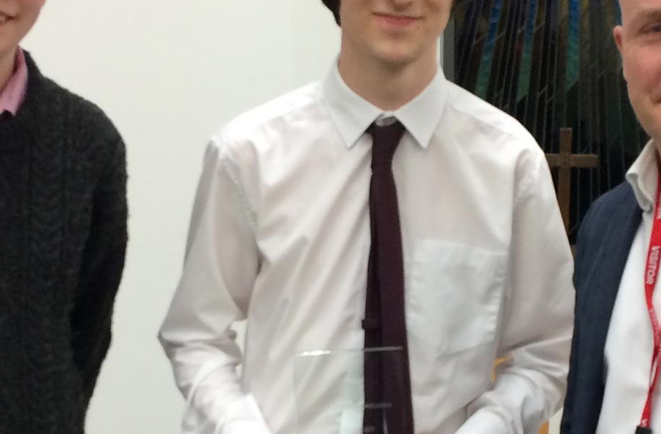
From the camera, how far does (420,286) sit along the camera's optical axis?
5.16 ft

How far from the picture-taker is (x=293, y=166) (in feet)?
5.25

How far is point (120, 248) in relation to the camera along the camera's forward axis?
1575 mm

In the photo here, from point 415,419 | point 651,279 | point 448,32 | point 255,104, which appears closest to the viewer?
point 651,279

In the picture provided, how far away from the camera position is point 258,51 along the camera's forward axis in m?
3.31

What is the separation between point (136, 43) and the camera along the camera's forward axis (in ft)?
11.0

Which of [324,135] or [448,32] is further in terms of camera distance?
[448,32]

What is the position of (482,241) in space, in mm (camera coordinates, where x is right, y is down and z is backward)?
(259, 42, -1600)

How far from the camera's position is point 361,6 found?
1.53 meters

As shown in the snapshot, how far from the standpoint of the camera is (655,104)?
1.28 metres

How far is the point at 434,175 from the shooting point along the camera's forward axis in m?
1.62

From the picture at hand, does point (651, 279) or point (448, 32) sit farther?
point (448, 32)

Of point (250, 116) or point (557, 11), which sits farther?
point (557, 11)

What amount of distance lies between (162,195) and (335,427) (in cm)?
207

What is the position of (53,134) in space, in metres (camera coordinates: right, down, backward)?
(-0.41, -0.12, -1.42)

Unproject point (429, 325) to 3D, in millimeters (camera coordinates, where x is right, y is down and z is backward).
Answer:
(165, 181, -1563)

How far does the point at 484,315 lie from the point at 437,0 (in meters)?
0.53

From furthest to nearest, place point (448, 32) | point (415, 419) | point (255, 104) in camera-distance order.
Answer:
1. point (448, 32)
2. point (255, 104)
3. point (415, 419)

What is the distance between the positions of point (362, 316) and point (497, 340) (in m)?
0.25

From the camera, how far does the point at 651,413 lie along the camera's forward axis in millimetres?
1240

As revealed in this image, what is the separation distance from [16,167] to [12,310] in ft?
0.67

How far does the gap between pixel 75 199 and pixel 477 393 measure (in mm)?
739

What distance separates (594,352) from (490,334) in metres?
0.29
